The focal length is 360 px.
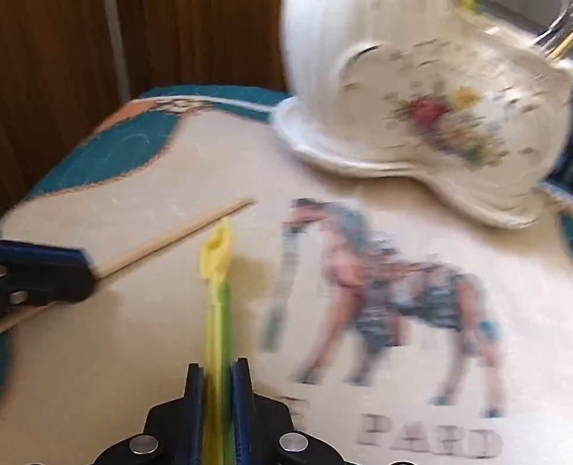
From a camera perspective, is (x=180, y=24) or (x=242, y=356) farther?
(x=180, y=24)

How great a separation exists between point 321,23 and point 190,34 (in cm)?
40.9

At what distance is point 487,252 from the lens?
0.193 meters

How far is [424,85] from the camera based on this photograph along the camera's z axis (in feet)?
0.527

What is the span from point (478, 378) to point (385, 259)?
75mm

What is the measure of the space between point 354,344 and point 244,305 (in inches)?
1.95

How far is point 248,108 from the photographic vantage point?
0.895 feet

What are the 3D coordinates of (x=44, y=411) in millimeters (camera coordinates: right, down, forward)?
(-91, 67, 103)

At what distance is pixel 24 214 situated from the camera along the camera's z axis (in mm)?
174

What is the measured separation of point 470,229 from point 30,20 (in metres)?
0.513

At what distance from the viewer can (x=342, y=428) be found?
0.117 m

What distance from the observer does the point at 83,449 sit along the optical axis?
0.316ft

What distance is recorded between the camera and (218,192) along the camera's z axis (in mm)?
202

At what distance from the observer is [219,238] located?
6.64 inches

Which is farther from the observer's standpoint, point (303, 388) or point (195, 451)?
point (303, 388)

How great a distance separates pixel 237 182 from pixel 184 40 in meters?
0.400

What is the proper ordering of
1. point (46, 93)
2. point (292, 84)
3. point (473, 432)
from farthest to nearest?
point (46, 93) → point (292, 84) → point (473, 432)

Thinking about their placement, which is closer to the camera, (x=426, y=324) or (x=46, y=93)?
(x=426, y=324)

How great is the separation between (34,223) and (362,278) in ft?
0.590

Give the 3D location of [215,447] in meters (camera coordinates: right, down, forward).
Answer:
(-0.020, 0.068, 0.099)

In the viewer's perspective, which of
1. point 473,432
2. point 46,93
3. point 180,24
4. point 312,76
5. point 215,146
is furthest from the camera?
point 180,24

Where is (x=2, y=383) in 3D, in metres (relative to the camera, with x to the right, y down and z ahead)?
(-0.116, 0.060, 0.105)

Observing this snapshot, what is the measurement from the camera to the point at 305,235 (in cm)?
18.5
